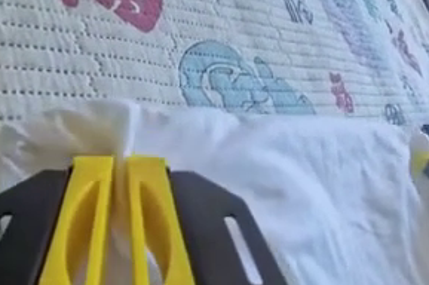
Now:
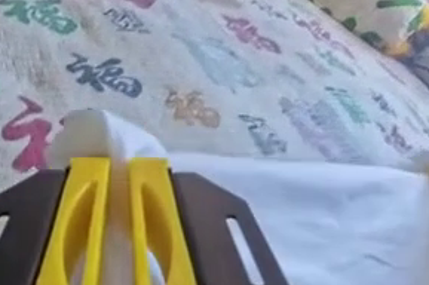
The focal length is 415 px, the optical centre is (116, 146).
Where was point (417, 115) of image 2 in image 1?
[419, 27]
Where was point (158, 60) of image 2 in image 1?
out of view
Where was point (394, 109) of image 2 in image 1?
[401, 14]
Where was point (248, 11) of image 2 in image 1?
out of view
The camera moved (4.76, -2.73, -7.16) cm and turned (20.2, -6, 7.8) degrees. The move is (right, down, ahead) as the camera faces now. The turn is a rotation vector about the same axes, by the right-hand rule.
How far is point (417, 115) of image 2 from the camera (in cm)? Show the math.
Same point in image 1: (419, 27)
Lens distortion: too large to triangulate
Depth by eye ~ 97.5 cm
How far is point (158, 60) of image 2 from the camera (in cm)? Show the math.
Same point in image 1: out of view, so can't triangulate
Depth by eye ~ 58.9 cm
